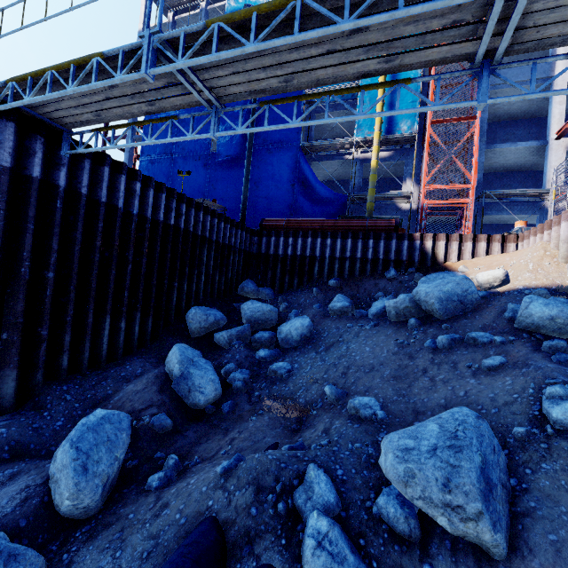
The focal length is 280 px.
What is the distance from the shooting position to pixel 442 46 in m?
3.40

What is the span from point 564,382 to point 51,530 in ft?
24.8

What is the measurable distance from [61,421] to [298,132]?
21.9 metres

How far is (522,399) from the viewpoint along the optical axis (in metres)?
4.11

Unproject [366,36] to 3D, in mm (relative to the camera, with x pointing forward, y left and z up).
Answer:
(3410, -996, 2968)

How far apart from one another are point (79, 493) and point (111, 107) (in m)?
6.43

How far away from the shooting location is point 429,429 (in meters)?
3.29

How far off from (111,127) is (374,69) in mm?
5216

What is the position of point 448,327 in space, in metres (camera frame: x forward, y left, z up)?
(7.13, -4.13, -1.10)

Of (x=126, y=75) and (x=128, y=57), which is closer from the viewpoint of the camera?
(x=126, y=75)

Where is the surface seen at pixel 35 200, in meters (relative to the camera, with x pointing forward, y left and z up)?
(6.02, 5.26, 1.78)

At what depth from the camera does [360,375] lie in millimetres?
6523

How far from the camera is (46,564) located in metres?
3.49

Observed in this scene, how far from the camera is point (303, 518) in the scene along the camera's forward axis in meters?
3.34

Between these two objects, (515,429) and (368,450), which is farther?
(368,450)

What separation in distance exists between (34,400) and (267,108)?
25.0 feet

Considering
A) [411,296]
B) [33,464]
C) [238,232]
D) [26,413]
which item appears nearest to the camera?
[33,464]

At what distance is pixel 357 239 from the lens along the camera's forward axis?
1363 centimetres

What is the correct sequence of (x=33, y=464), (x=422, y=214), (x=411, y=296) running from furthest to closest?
(x=422, y=214)
(x=411, y=296)
(x=33, y=464)

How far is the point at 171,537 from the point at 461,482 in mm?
3474

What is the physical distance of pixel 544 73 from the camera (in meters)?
17.9

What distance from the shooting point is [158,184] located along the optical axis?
30.1 feet

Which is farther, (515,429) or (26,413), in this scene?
(26,413)
